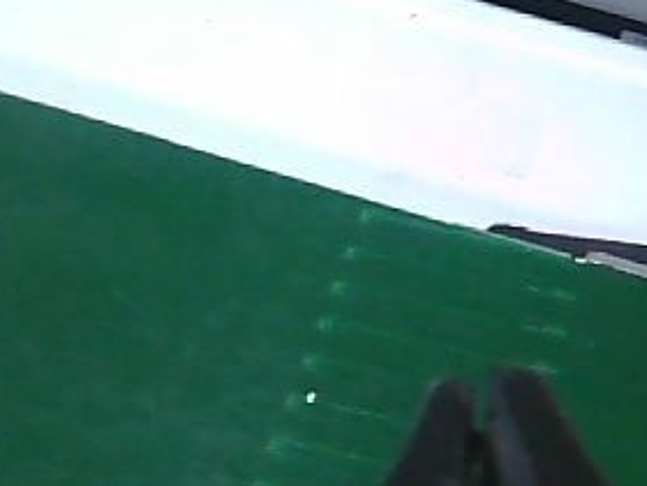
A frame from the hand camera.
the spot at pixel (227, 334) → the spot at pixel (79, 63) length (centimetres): 22
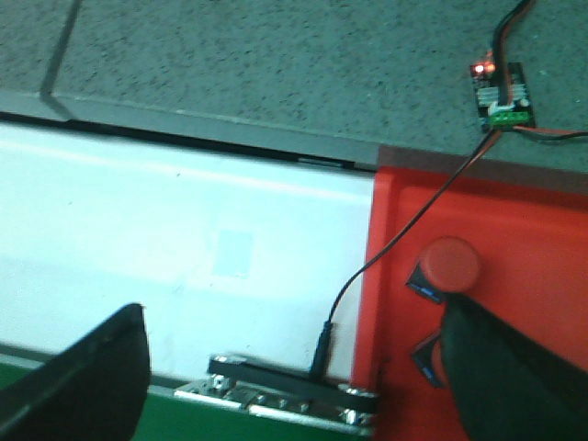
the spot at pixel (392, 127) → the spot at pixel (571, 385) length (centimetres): 25
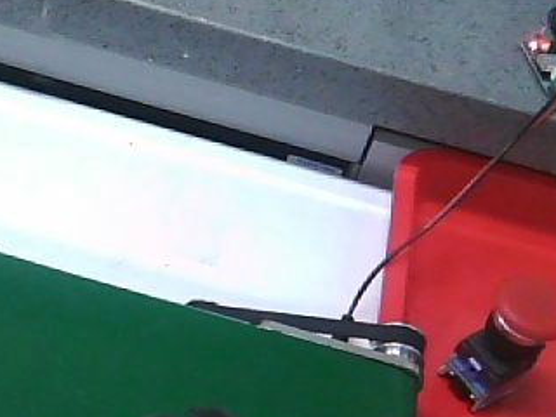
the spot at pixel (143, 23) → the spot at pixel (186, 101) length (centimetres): 7
